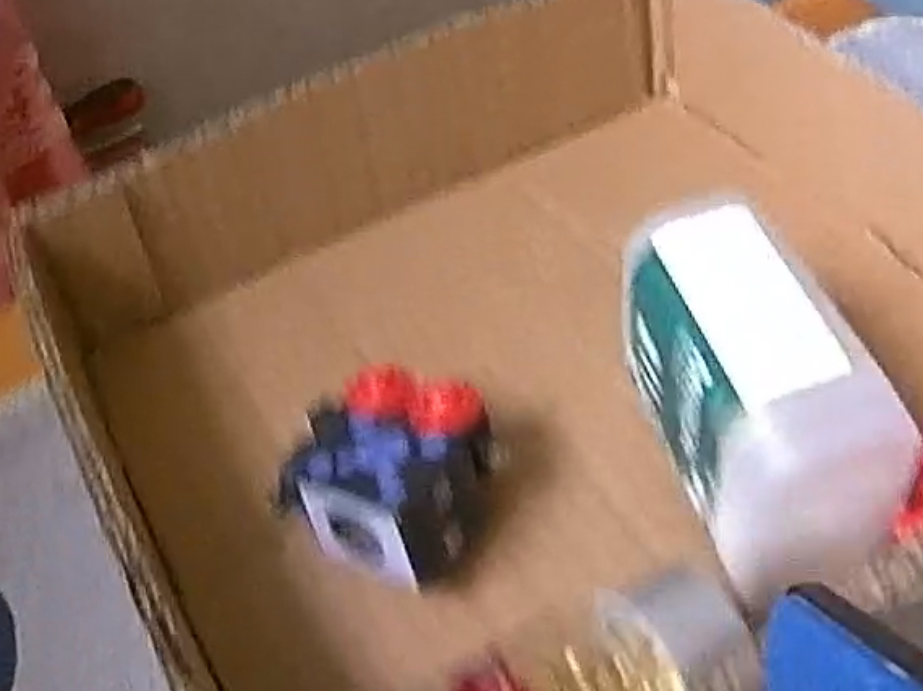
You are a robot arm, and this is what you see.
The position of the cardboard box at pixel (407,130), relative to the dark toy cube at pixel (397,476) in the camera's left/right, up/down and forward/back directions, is 0 centimeters to the right, 10 centimeters up and 12 centimeters forward.
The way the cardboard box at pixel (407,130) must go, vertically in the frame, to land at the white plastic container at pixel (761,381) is down.
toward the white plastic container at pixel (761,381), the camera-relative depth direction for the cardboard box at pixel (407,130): closer
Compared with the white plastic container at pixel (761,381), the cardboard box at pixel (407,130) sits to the left in the photo.
